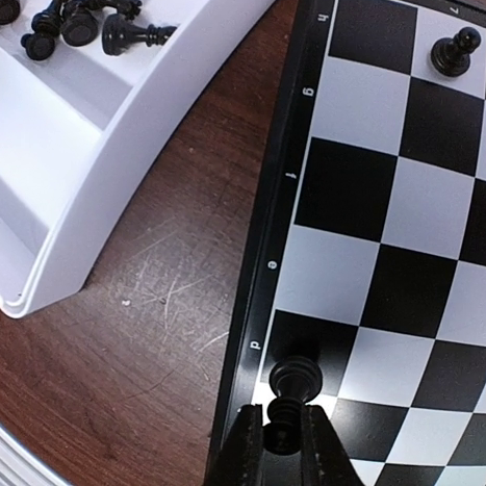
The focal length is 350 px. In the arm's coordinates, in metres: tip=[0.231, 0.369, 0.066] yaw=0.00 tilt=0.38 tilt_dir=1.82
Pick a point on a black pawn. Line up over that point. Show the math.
Black pawn: at (450, 54)
Where the gripper would land: (281, 423)
Offset right in the picture ≈ 0.061 m
Offset up in the picture ≈ 0.118 m
Picture right, in the arm's axes = (cos(yaw), sin(yaw)) = (cos(0.00), sin(0.00)) = (1.000, 0.000)
Picture up, in the arm's axes = (-sin(yaw), cos(yaw)) = (0.000, 1.000)
Move = offset right × picture right + offset up × picture up = 0.061 × (1.000, 0.000) + 0.118 × (0.000, 1.000) = (0.061, 0.118) m
New position = tip + move = (0.231, 0.369) + (0.061, 0.118) = (0.292, 0.487) m
Distance to move = √(0.061² + 0.118²) = 0.133 m
Lined up before the move (within 0.02 m)? 0.133 ≥ 0.02, so no
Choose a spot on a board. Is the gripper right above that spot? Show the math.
Board: at (424, 254)
Where the gripper would land: (281, 423)
Offset right in the picture ≈ 0.050 m
Offset up in the picture ≈ 0.045 m
Picture right, in the arm's axes = (cos(yaw), sin(yaw)) = (cos(0.00), sin(0.00)) = (1.000, 0.000)
Picture up, in the arm's axes = (-sin(yaw), cos(yaw)) = (0.000, 1.000)
Move = offset right × picture right + offset up × picture up = 0.050 × (1.000, 0.000) + 0.045 × (0.000, 1.000) = (0.050, 0.045) m
New position = tip + move = (0.231, 0.369) + (0.050, 0.045) = (0.281, 0.414) m
Distance to move = √(0.050² + 0.045²) = 0.067 m
Lined up (within 0.02 m)? 0.067 ≥ 0.02, so no
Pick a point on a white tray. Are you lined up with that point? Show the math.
White tray: at (49, 143)
Where the gripper would land: (281, 423)
Offset right in the picture ≈ -0.114 m
Offset up in the picture ≈ 0.098 m
Picture right, in the arm's axes = (cos(yaw), sin(yaw)) = (cos(0.00), sin(0.00)) = (1.000, 0.000)
Picture up, in the arm's axes = (-sin(yaw), cos(yaw)) = (0.000, 1.000)
Move = offset right × picture right + offset up × picture up = -0.114 × (1.000, 0.000) + 0.098 × (0.000, 1.000) = (-0.114, 0.098) m
New position = tip + move = (0.231, 0.369) + (-0.114, 0.098) = (0.117, 0.467) m
Distance to move = √((-0.114)² + 0.098²) = 0.150 m
Lined up (within 0.02 m)? 0.150 ≥ 0.02, so no
